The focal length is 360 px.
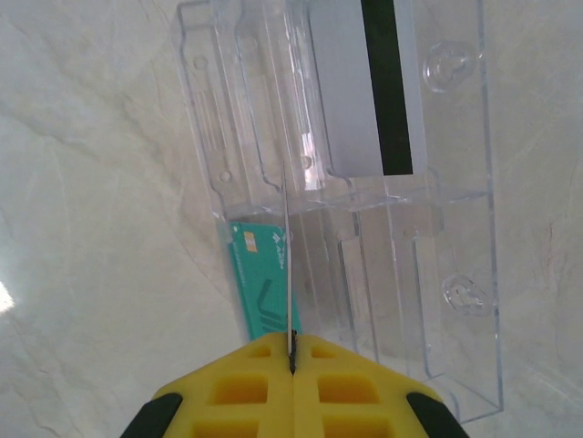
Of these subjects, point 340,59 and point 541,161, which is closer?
point 340,59

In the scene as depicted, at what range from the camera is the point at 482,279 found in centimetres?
26.5

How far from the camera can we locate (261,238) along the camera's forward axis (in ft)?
0.588

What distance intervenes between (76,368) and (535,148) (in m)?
0.333

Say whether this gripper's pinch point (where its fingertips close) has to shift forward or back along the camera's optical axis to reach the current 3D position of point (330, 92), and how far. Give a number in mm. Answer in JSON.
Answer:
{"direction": "forward", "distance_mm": 55}

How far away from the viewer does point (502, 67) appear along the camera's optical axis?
0.237m

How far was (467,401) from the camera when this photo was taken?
283 millimetres

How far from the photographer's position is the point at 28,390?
0.199 metres

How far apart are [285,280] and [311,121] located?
0.095 metres

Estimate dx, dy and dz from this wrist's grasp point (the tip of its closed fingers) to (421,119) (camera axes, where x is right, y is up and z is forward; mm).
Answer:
(46, 71, 34)

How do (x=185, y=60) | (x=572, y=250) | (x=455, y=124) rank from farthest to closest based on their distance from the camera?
(x=572, y=250) > (x=455, y=124) > (x=185, y=60)

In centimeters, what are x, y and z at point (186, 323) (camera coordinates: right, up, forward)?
(-6.1, -6.2, 21.4)

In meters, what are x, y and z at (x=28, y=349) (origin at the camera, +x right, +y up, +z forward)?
(-0.142, -0.071, 0.195)

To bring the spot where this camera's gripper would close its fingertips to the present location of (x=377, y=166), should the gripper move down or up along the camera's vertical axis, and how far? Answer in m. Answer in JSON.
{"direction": "up", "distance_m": 0.057}

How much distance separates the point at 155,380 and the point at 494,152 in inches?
10.58

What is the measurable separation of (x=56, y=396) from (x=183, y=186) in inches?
5.54

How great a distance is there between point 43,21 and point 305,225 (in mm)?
170

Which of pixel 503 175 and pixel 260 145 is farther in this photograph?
pixel 503 175

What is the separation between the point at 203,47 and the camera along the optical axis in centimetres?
18.9

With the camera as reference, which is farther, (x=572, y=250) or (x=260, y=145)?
(x=572, y=250)

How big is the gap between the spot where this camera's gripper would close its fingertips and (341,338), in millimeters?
161

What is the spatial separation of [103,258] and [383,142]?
0.520 feet

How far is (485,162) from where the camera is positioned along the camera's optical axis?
247 mm

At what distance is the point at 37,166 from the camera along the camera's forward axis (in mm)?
180

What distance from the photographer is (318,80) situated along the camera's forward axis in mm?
151

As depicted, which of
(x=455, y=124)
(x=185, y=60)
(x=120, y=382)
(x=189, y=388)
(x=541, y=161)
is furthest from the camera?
(x=541, y=161)

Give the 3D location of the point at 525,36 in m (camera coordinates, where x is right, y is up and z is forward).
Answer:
(0.159, 0.123, 0.237)
